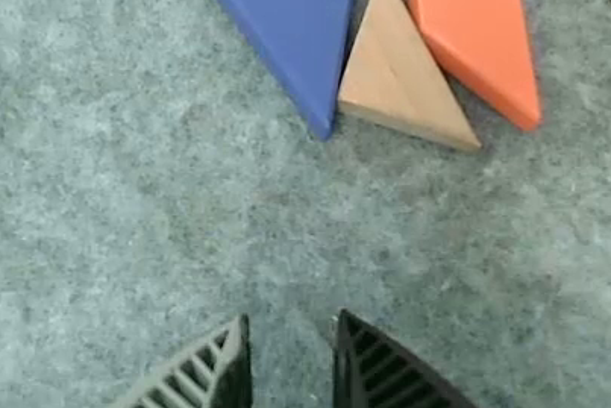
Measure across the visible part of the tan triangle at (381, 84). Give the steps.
True size ≈ 2.4 cm
Endpoints: (338, 108), (433, 56)
Apparent size = sqrt((433 - 338)^2 + (108 - 56)^2) = 108 px
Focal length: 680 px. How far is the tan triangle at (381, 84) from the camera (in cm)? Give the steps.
Depth = focal length * true size / apparent size = 680 * 2.4 / 108 = 15.1 cm
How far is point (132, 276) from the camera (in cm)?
15.2
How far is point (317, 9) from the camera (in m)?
0.16
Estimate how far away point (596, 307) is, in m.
0.15
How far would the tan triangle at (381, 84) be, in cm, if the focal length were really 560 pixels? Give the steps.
Depth = focal length * true size / apparent size = 560 * 2.4 / 108 = 12.4 cm
